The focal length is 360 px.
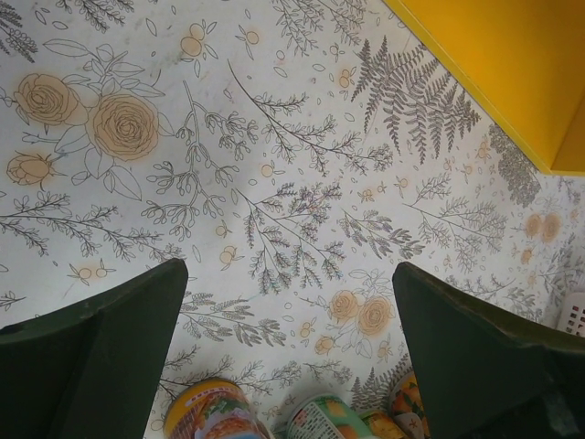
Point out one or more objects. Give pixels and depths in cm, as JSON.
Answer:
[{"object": "can tops", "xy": [205, 412], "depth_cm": 23.5}]

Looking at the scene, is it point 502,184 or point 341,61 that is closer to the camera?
point 341,61

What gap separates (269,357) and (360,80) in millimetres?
235

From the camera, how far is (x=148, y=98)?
21.5cm

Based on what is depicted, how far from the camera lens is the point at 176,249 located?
0.240 metres

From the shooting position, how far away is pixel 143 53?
0.687 feet

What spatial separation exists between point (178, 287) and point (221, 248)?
11.2 centimetres

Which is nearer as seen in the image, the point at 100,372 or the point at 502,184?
the point at 100,372

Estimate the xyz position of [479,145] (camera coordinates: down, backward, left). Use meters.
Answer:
(-0.080, -0.360, -0.189)

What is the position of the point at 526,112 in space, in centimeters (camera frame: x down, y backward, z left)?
(-11.5, -36.3, -24.0)

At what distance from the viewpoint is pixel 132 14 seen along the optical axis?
0.204m

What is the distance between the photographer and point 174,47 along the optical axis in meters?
0.217

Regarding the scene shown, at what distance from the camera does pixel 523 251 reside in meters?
0.432

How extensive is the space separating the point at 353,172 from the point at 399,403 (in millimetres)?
238

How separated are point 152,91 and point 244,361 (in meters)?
0.206

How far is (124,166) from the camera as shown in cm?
21.7

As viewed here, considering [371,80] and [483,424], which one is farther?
[371,80]

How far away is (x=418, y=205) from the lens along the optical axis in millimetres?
335
